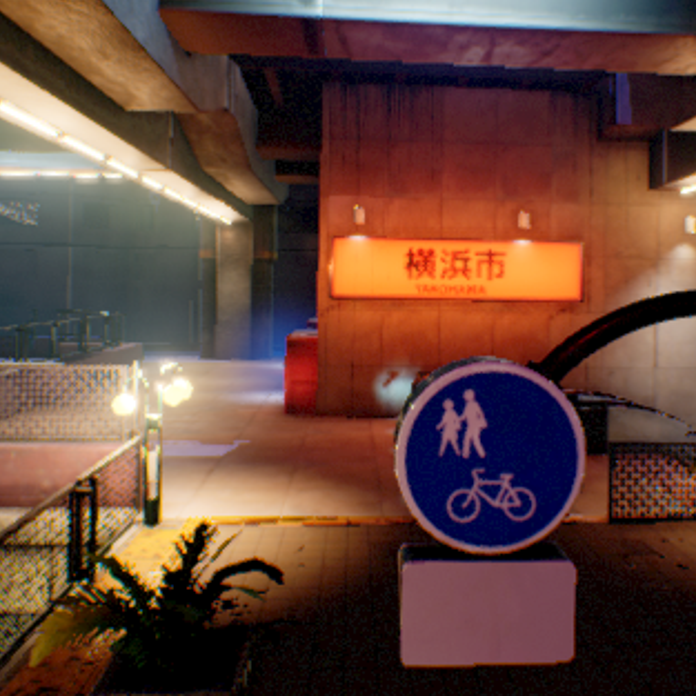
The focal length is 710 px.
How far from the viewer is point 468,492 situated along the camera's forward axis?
2.07 m

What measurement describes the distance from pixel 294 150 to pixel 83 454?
13555 millimetres

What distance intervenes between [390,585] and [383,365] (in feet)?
35.7

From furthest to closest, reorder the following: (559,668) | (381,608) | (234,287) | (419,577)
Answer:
(234,287) → (381,608) → (559,668) → (419,577)

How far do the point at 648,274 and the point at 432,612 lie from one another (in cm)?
1870

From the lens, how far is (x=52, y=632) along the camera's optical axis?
579 centimetres

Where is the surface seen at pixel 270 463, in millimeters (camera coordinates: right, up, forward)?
(-1410, -2131, 14090)

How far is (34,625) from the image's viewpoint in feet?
25.1

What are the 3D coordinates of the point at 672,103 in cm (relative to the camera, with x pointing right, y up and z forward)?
(676, 509, 1377)

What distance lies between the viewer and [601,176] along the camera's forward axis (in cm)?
1853

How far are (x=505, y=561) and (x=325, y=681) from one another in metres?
5.00

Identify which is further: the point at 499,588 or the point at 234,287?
the point at 234,287

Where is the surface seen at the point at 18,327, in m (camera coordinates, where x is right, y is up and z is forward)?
(-8.86, 0.68, 20.41)

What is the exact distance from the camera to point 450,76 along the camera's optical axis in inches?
727

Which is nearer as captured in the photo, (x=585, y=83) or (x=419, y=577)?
(x=419, y=577)

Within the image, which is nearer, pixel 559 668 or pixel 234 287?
pixel 559 668

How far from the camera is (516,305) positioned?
18882 mm

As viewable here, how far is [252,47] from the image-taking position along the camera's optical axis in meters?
12.5

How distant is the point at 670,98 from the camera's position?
546 inches

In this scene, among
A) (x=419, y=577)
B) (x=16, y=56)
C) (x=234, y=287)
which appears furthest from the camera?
(x=234, y=287)

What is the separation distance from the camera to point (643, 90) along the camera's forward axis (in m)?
15.2

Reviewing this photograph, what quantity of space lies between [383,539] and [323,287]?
32.7ft

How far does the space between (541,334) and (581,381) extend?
1.69 meters
